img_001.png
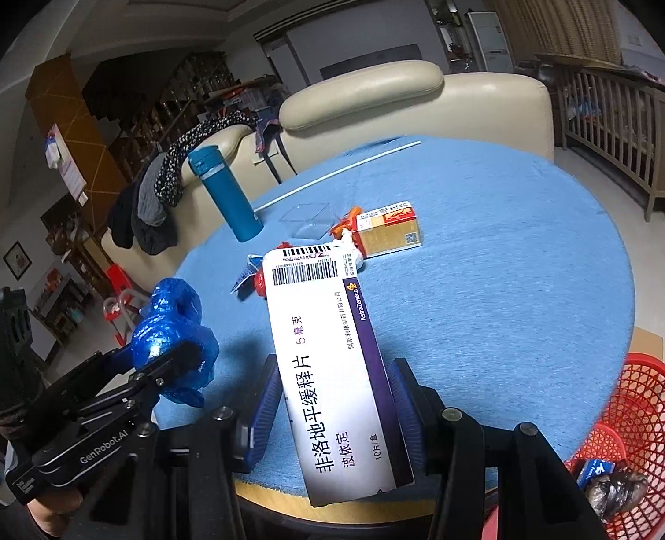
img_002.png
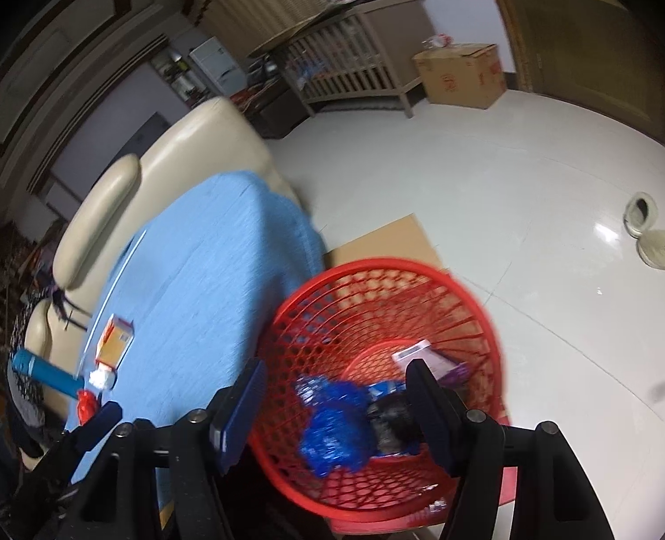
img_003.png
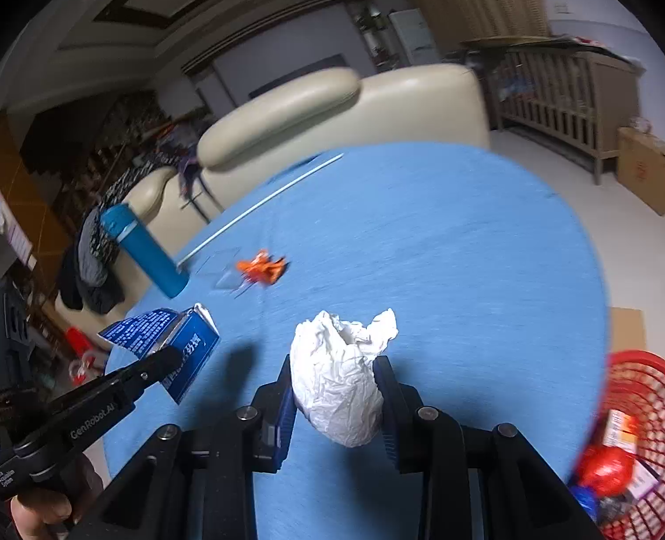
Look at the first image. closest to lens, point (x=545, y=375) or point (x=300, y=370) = point (x=300, y=370)
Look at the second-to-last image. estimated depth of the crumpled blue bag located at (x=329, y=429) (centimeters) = 21.0
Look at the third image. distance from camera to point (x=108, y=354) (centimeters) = 138.3
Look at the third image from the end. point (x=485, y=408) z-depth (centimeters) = 16.4
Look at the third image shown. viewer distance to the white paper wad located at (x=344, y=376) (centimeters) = 8.8
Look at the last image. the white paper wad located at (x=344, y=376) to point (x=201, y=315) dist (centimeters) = 16.1
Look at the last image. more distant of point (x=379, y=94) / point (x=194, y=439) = point (x=379, y=94)
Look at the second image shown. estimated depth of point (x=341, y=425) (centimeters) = 21.1
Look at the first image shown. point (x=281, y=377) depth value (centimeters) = 10.6
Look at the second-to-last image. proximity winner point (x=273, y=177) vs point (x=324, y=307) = point (x=324, y=307)
